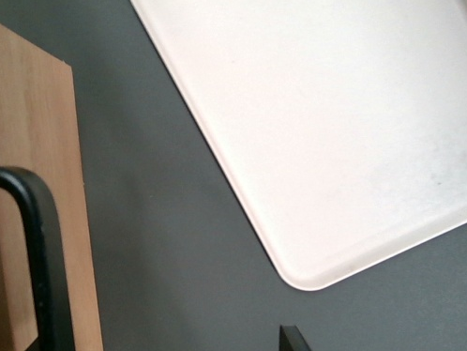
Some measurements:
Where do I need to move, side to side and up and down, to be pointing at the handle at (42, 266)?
Left 3.9 centimeters / up 3.9 centimeters

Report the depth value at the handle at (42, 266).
Approx. 11.7 centimeters

